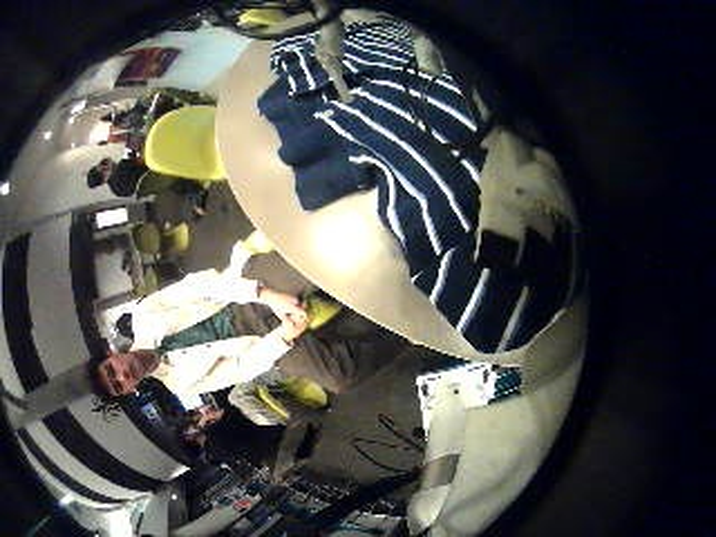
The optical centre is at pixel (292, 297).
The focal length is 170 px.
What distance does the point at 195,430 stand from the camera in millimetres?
917

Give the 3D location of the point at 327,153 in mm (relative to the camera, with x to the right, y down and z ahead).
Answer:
(36, -146, 133)

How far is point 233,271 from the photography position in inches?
26.49

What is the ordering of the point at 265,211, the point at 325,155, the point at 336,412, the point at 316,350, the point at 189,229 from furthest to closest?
the point at 189,229
the point at 336,412
the point at 316,350
the point at 265,211
the point at 325,155

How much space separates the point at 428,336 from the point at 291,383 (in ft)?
4.497

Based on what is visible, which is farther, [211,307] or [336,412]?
[336,412]

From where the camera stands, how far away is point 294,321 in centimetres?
57.8

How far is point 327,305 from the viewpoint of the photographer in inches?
27.51

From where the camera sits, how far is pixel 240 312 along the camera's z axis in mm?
669

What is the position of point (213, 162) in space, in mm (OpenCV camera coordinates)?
(-427, -746, 705)

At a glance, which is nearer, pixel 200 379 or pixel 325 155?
pixel 325 155

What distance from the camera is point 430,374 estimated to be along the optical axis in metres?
0.195

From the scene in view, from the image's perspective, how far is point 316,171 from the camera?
0.152 metres

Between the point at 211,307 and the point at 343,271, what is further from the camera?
the point at 211,307

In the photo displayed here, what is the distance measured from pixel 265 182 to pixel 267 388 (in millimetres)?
1313

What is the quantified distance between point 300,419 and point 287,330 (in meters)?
0.875

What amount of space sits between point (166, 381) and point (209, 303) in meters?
0.383

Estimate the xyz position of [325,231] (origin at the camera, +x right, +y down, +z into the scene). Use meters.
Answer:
(0.041, -0.080, 0.193)

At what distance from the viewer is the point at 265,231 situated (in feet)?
0.820

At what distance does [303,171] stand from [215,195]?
1910mm

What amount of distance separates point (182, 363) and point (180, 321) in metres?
0.173

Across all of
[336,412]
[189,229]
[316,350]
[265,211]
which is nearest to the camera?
[265,211]

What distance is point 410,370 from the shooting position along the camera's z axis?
86.7cm
